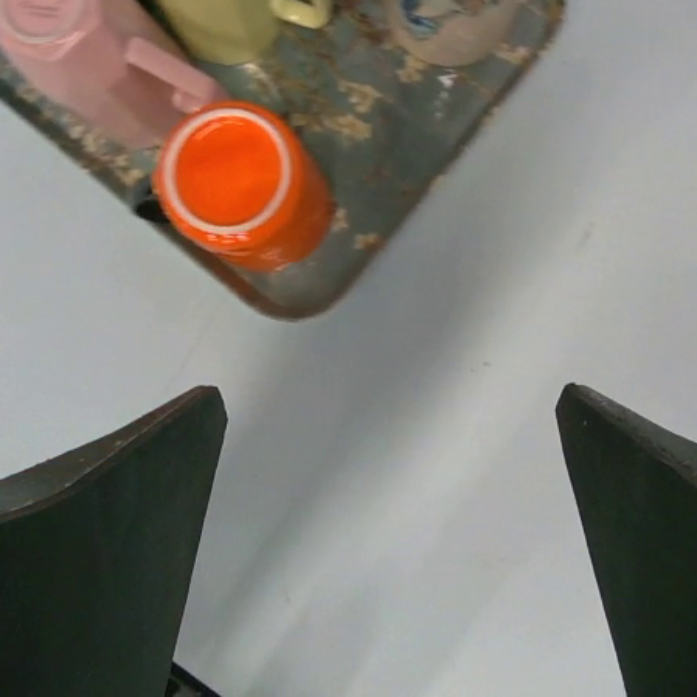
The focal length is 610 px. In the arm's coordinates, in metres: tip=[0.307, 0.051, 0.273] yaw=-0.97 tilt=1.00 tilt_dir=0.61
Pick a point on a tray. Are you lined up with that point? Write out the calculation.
Tray: pixel (357, 152)
Spot straight below the gripper: (402, 397)
Offset right in the image ≈ -0.029 m
Offset up in the image ≈ 0.167 m
Image right, in the arm's axes = (cos(yaw), sin(yaw)) = (cos(-0.97), sin(-0.97)) = (0.565, -0.825)
Image up, in the arm's axes = (-sin(yaw), cos(yaw)) = (0.825, 0.565)
Move = offset right * image right + offset up * image up = -0.029 * (0.565, -0.825) + 0.167 * (0.825, 0.565) = (0.121, 0.118) m
Goal = tip + move = (0.307, 0.051) + (0.121, 0.118) = (0.428, 0.169) m
Distance to move = sqrt(0.121^2 + 0.118^2) = 0.169 m
Lined up (within 0.02 m)? 0.169 >= 0.02, so no
